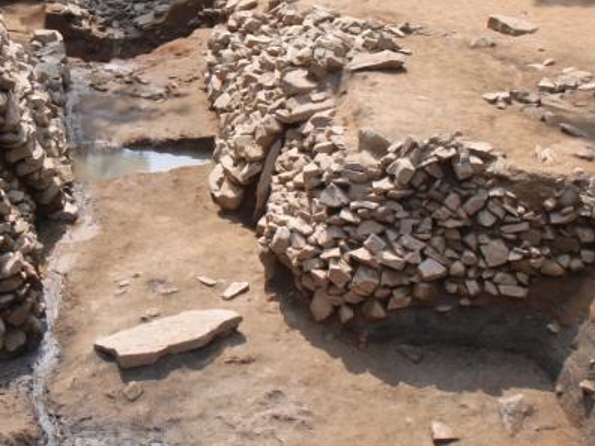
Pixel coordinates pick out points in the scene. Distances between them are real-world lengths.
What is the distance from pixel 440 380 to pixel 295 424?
1.07 meters

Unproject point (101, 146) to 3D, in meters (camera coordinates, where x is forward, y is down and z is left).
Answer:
(10.79, -0.82, 2.11)

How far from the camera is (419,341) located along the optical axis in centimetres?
729

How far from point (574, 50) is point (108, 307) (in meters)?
4.92

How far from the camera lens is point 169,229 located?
8.77 metres

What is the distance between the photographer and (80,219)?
8982 millimetres

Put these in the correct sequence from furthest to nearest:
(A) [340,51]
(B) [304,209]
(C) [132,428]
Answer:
(A) [340,51], (B) [304,209], (C) [132,428]

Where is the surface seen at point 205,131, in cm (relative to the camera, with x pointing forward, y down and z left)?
(1112, -100, 101)

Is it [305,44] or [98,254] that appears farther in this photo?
[305,44]

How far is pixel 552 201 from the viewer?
23.2 ft

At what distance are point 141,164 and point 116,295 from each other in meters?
3.20

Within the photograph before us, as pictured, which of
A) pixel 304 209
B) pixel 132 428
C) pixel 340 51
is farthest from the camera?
pixel 340 51

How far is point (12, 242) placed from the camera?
7250mm

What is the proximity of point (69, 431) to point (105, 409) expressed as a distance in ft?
0.92

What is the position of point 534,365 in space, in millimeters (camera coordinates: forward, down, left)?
(7201, 941, -1555)

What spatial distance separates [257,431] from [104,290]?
194 cm

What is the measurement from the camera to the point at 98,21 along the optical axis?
1523 cm

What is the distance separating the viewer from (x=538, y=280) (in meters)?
7.16

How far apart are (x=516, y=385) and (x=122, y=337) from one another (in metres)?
2.64

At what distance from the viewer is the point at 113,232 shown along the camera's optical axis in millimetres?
8740

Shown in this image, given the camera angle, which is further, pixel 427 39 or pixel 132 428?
pixel 427 39

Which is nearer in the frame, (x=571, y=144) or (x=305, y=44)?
(x=571, y=144)

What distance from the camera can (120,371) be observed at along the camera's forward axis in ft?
22.7
